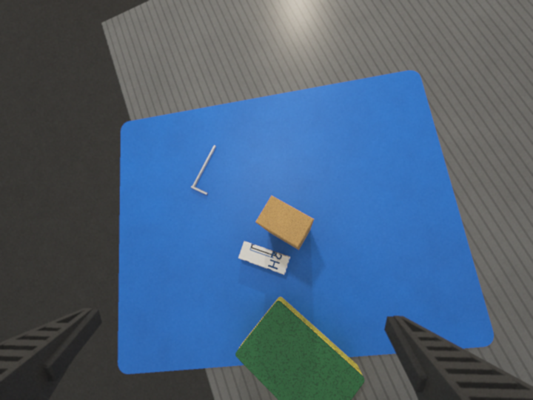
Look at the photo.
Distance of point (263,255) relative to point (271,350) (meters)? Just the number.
0.10
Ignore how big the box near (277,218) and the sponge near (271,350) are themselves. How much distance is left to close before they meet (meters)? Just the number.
0.06
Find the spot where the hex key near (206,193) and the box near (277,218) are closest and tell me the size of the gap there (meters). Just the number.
0.09
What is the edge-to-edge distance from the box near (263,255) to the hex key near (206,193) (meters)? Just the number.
0.08
